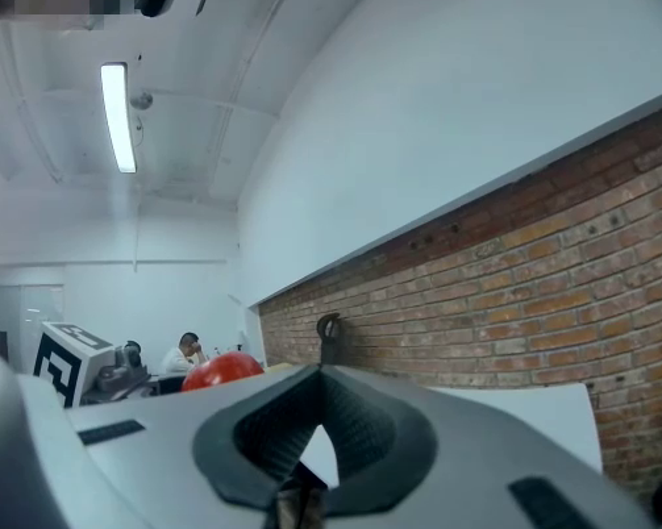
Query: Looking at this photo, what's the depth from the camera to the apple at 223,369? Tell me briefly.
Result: 0.131 m from the camera.
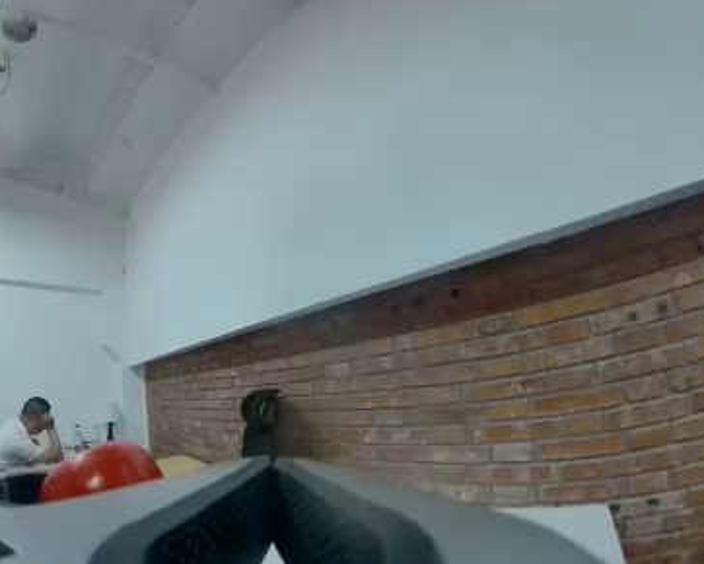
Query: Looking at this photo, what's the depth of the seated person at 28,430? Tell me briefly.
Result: 0.921 m from the camera.
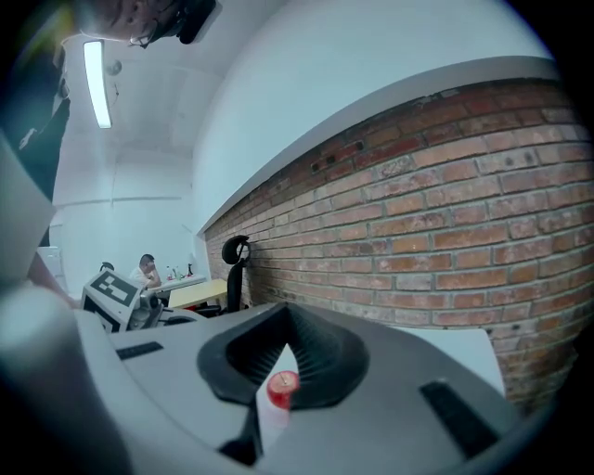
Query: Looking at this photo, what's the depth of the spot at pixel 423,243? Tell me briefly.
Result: 0.310 m from the camera.
